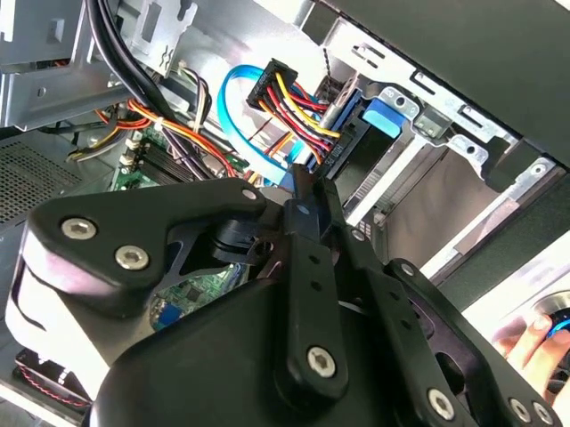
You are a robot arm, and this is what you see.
From the camera's point of view, is the point at (242, 374) more than 0.048 m away? Return a boolean.
True

How much distance separates the camera from the point at (62, 279) (m)?
0.068 m

What distance separates the point at (62, 279) from the point at (492, 109) (m)?
0.138 m

I'd like to know the distance between the point at (216, 353) and the point at (230, 169). I need it in m.
0.207 m

The point at (370, 113) — depth (m)?
0.145 m

